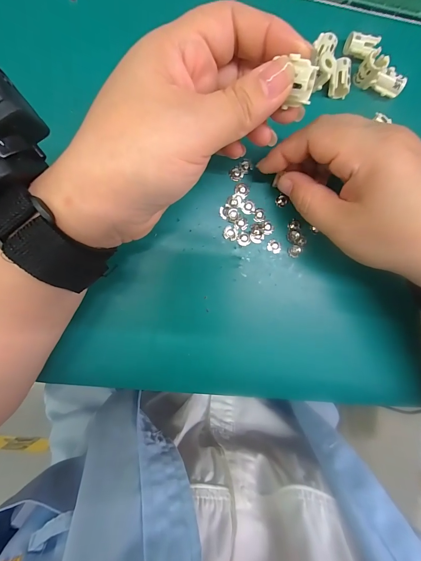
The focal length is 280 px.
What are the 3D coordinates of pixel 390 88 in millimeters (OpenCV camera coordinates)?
(134, -143, 205)

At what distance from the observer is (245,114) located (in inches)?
4.88

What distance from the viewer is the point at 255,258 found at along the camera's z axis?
0.21 m

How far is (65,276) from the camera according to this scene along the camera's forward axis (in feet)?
0.44

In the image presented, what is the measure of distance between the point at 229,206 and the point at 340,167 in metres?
0.08

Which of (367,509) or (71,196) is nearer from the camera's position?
(71,196)

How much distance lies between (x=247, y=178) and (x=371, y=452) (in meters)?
0.95

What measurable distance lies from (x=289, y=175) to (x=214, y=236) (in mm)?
66

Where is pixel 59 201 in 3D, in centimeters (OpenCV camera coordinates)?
(-6.4, -3.4, 11.7)

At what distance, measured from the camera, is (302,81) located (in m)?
0.12

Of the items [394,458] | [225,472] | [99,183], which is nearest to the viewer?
[99,183]

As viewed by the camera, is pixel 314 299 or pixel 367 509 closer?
pixel 367 509

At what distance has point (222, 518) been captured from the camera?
164mm

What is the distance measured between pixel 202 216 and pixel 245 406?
8.07 inches

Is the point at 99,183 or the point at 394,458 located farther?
the point at 394,458

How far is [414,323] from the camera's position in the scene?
20.7cm

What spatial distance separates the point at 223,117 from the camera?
0.384 ft

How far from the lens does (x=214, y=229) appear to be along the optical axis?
20.4cm

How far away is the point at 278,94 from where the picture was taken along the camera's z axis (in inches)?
4.87

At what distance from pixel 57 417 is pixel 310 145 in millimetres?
448

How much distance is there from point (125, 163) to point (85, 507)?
184 millimetres

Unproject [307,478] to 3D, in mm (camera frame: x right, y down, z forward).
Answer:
(69, 141, 195)

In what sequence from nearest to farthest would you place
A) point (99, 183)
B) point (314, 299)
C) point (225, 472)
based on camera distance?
1. point (99, 183)
2. point (225, 472)
3. point (314, 299)
